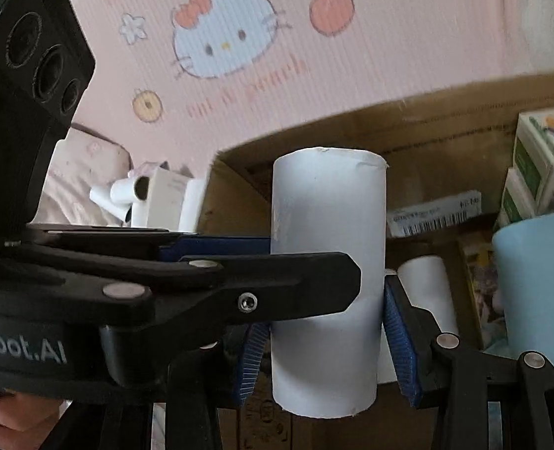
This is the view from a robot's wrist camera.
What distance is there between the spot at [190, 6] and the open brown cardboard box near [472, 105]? 40.8 centimeters
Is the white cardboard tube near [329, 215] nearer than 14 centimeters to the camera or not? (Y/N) Y
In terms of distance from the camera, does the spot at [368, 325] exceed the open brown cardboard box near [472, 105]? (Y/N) N
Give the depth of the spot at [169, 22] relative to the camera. 36.9 centimeters
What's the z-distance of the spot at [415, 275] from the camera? 22.3 centimeters
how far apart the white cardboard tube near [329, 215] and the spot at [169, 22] 44.7 centimeters
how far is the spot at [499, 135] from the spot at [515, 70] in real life 23.2 centimeters
